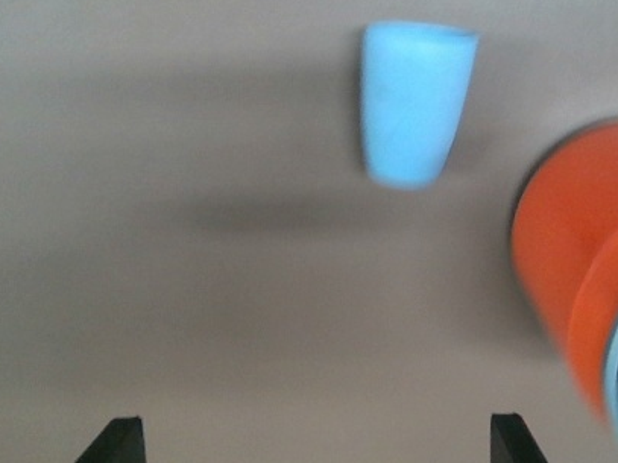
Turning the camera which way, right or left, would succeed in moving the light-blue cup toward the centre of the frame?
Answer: right
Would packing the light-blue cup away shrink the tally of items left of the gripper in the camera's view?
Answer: no
